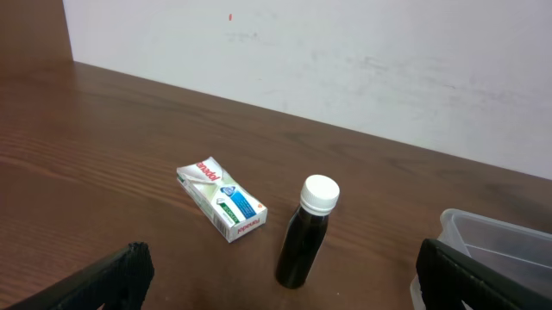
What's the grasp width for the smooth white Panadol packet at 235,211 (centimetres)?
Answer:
Approximately 5cm.
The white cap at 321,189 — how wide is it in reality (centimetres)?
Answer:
Approximately 3cm.
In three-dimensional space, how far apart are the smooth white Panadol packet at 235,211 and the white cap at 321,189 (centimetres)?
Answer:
Approximately 11cm.
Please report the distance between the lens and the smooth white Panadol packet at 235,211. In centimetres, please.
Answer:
Approximately 29cm.
